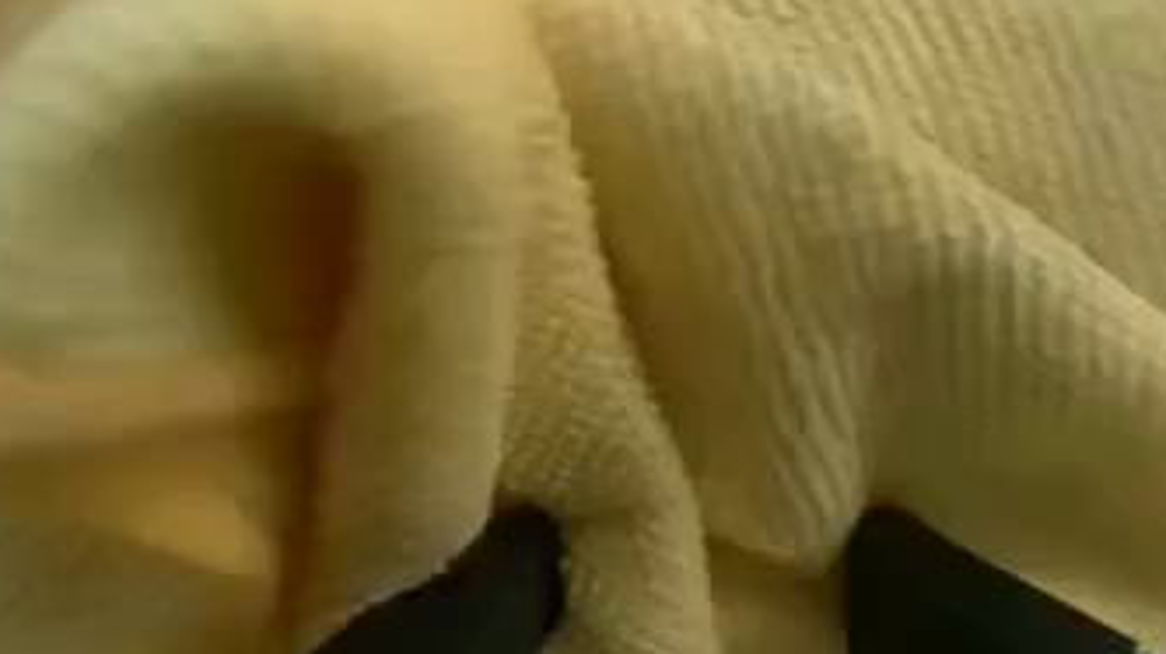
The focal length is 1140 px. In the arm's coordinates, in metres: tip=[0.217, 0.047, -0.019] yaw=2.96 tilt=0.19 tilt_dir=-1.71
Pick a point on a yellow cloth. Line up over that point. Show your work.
Yellow cloth: pixel (1143, 253)
Going straight down, the gripper lands at: (701, 560)
Gap right in the picture ≈ 0.038 m
Gap up in the picture ≈ 0.030 m
Picture right, in the arm's axes = (cos(yaw), sin(yaw)) = (cos(2.96), sin(2.96)) = (-0.984, 0.181)
Picture up, in the arm's axes = (-sin(yaw), cos(yaw)) = (-0.181, -0.984)
Move = gap right × picture right + gap up × picture up = 0.038 × (-0.984, 0.181) + 0.030 × (-0.181, -0.984) = (-0.043, -0.023) m
New position = tip + move = (0.217, 0.047) + (-0.043, -0.023) = (0.174, 0.024) m
Length of the move = √((-0.043)² + (-0.023)²) = 0.049 m
Lined up before moving (within 0.02 m)? 0.049 ≥ 0.02, so no
